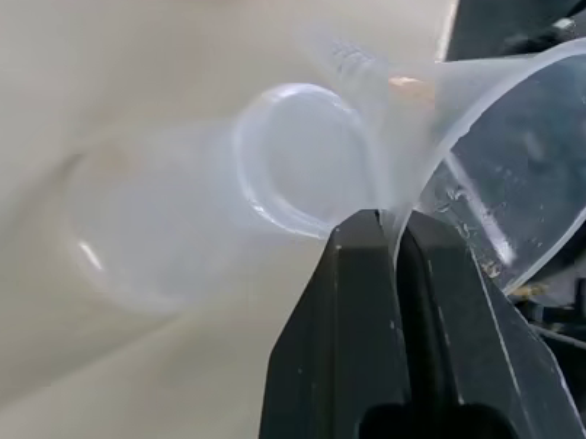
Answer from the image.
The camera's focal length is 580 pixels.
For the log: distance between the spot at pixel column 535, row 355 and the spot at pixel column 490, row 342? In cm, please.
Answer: 0.7
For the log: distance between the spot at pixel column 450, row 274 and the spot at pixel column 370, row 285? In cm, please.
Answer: 1.0
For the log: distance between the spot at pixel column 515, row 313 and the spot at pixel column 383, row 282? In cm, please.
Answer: 1.7
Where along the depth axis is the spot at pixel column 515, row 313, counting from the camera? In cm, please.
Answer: 6.8
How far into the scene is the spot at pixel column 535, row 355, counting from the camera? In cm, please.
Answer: 6.3
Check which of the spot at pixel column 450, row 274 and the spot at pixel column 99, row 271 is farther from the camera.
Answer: spot at pixel column 99, row 271
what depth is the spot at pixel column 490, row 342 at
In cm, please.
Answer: 6.1
